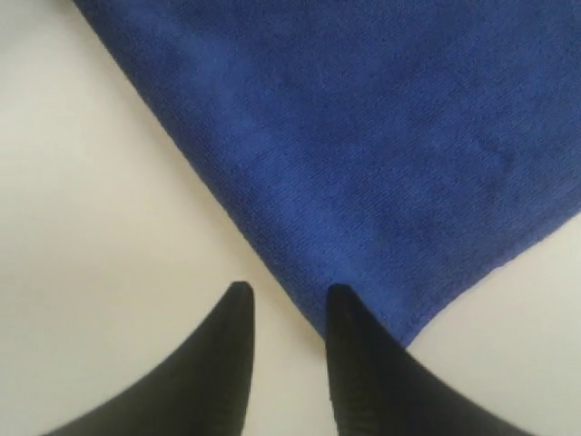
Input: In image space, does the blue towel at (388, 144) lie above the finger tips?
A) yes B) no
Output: A)
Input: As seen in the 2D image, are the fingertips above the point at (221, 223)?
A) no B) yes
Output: A)
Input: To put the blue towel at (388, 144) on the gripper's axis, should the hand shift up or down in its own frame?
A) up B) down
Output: A)
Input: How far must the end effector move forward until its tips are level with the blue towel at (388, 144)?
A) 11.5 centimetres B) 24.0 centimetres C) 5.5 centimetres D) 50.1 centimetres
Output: C)
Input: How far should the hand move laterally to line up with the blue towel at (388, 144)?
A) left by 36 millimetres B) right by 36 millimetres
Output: B)
